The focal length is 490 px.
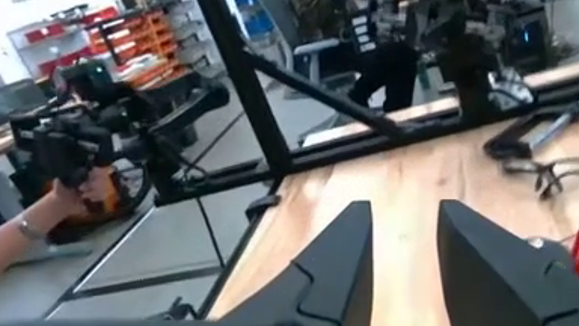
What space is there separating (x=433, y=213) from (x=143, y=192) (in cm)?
318.5

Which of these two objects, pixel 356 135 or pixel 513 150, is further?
pixel 356 135

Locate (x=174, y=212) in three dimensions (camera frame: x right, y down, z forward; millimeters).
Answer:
(-704, 302, 3198)

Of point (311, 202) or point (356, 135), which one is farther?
point (356, 135)

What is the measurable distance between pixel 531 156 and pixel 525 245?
24.01 inches

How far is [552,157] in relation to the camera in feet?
1.966

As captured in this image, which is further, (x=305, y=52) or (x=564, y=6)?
(x=564, y=6)

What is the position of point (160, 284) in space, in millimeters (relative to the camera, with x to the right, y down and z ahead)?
(-594, 569, 2434)

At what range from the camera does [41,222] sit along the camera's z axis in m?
0.849

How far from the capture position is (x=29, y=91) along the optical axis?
12.592 ft

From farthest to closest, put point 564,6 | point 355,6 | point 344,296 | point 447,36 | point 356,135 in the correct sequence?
point 564,6 > point 355,6 > point 356,135 > point 447,36 > point 344,296

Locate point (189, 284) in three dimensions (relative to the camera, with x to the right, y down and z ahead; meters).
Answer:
(-0.445, 0.550, 2.335)

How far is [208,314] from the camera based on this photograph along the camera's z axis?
603mm

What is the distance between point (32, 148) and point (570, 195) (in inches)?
30.38

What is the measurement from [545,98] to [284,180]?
0.462 meters

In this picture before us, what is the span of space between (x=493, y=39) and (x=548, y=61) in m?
2.317

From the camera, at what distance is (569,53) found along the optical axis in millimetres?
3097

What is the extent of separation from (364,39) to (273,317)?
2432 mm

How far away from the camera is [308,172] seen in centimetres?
87.4

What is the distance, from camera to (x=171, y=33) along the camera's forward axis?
517.7 cm

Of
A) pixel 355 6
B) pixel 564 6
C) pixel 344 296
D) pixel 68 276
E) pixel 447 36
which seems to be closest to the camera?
pixel 344 296

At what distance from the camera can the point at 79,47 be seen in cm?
500.4

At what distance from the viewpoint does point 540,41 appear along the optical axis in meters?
2.486
